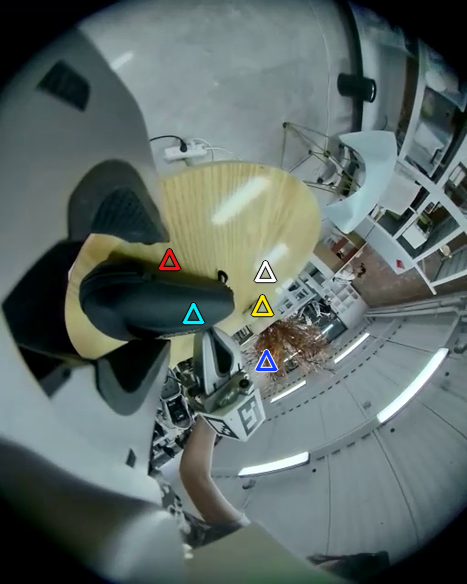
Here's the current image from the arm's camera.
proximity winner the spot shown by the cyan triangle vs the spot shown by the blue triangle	the spot shown by the cyan triangle
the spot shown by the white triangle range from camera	11 inches
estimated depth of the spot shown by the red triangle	5 inches
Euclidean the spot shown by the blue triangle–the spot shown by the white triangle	9 inches
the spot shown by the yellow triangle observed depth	15 inches
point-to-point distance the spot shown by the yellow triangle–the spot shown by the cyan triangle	11 inches
